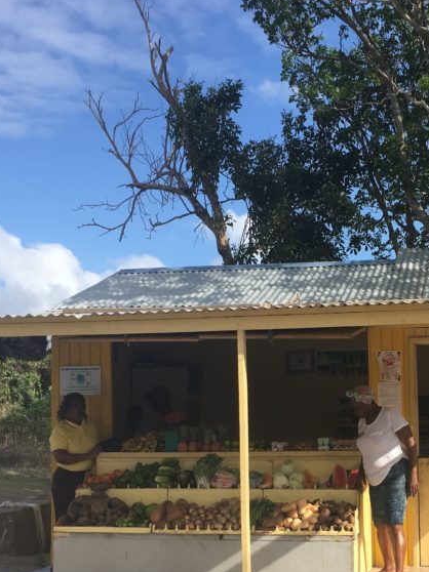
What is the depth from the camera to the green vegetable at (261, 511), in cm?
738.3
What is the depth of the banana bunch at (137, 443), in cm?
843.0
